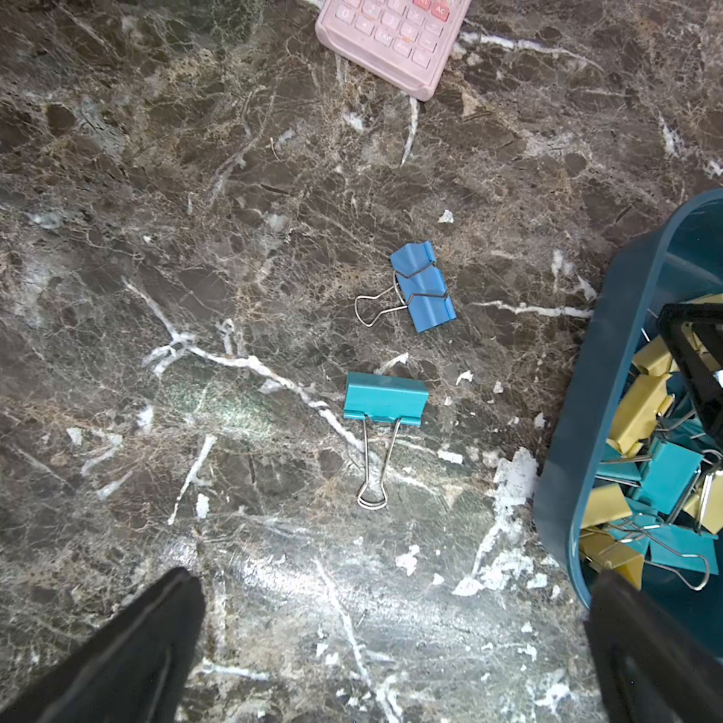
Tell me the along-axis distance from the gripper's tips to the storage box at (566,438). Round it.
6 inches.
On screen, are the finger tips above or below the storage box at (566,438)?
Below.
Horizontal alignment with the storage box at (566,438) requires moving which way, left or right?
Right.
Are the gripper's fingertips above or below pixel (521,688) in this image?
Above.
